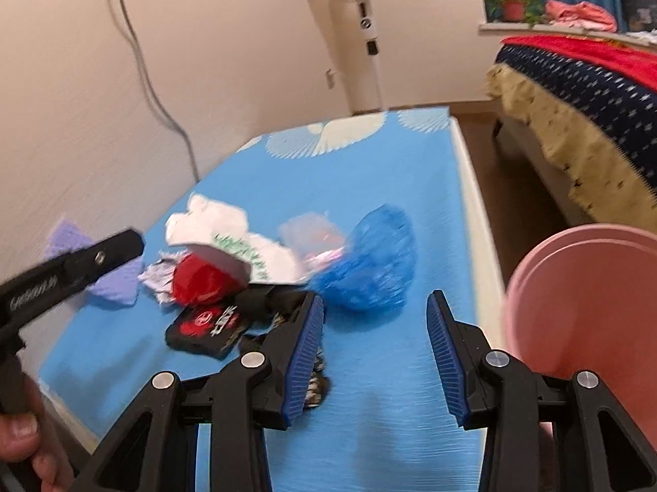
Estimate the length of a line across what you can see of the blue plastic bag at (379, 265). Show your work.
Actual size ≈ 7.8 cm
Opposite edges: (344, 307), (411, 227)
Apparent size = sqrt((411 - 344)^2 + (307 - 227)^2) = 104 px
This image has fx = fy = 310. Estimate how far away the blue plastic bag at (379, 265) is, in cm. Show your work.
Depth = focal length * actual size / apparent size = 310 * 7.8 / 104 = 23.2 cm
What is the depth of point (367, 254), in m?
0.241
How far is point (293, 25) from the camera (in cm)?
94.0
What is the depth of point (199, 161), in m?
0.532
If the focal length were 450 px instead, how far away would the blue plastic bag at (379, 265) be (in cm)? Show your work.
Depth = focal length * actual size / apparent size = 450 * 7.8 / 104 = 33.8 cm
